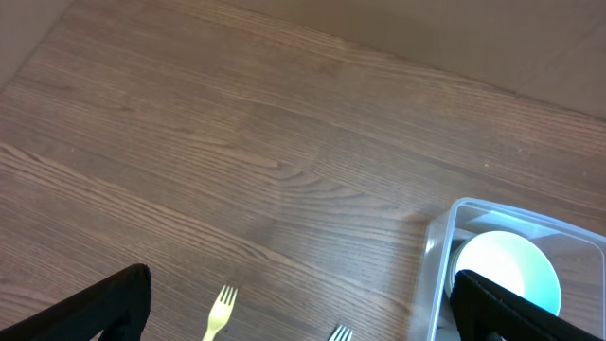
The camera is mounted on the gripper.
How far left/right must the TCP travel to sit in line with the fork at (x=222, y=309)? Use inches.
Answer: 4.2 in to the left
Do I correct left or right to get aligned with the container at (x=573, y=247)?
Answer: right
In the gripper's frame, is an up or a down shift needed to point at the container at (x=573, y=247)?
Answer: down
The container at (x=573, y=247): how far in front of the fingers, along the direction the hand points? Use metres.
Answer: 0.218 m
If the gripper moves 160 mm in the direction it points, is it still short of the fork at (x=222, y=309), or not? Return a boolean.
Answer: true
